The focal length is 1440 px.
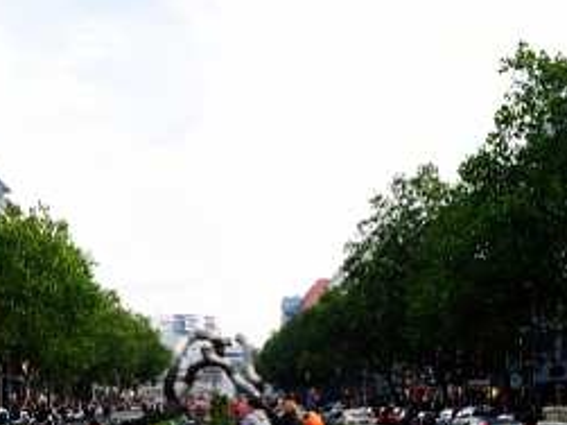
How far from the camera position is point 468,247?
63110 mm

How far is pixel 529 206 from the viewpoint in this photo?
176 ft

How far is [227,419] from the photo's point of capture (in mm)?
49871

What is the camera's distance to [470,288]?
2465 inches
